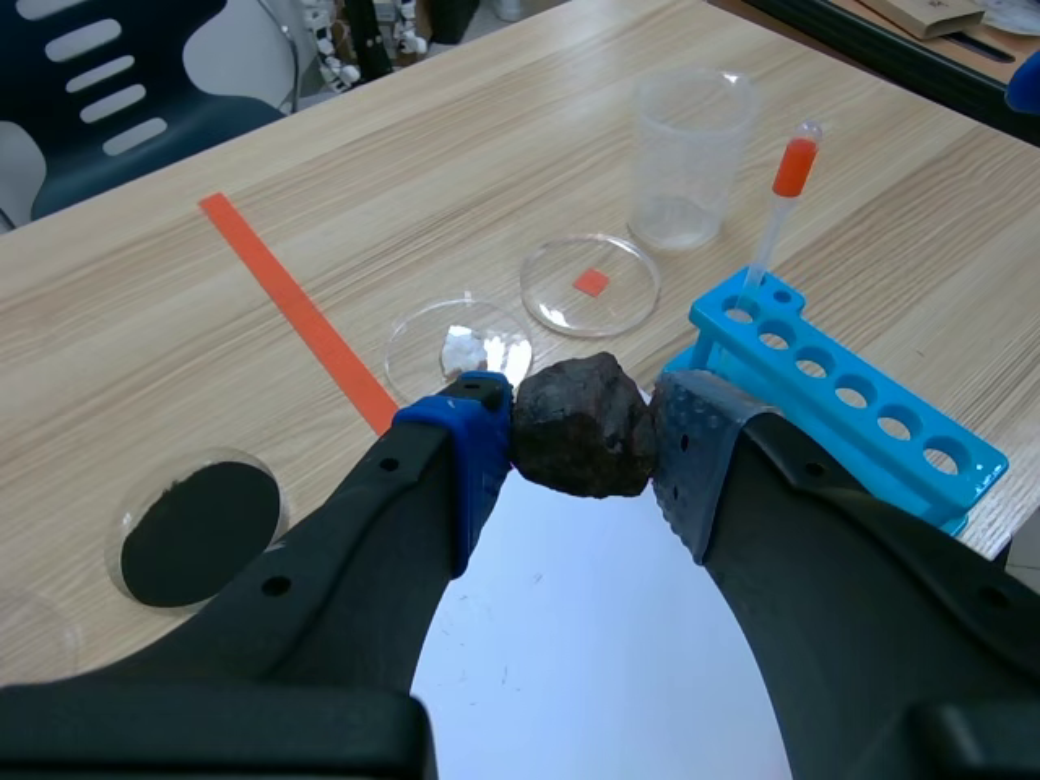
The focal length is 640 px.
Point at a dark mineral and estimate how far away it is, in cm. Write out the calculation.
Position in the image: (584, 423)
Opposite edges: (512, 414), (657, 432)
Apparent size = √((657 - 512)² + (432 - 414)²) = 146 px
Physical size ≈ 3.2 cm
Distance = focal length · physical size / apparent size = 640 · 3.2 / 146 = 14.0 cm
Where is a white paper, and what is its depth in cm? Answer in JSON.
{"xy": [585, 652], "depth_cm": 29.3}
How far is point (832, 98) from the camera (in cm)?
55.4
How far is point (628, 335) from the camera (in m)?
0.40
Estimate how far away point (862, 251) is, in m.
0.44
